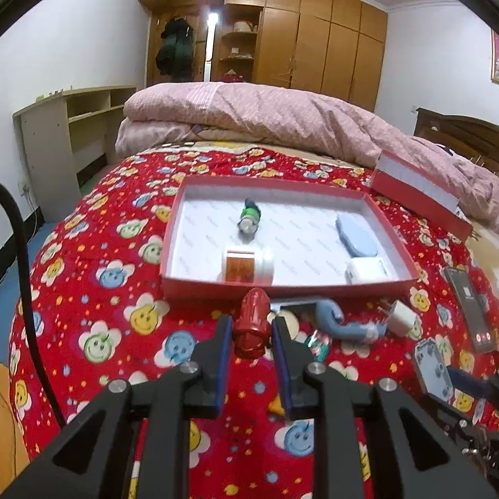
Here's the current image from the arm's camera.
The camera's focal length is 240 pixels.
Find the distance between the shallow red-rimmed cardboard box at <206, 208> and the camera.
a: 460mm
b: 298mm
b
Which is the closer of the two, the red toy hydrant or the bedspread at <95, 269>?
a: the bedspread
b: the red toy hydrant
b
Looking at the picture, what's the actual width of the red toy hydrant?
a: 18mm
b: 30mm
a
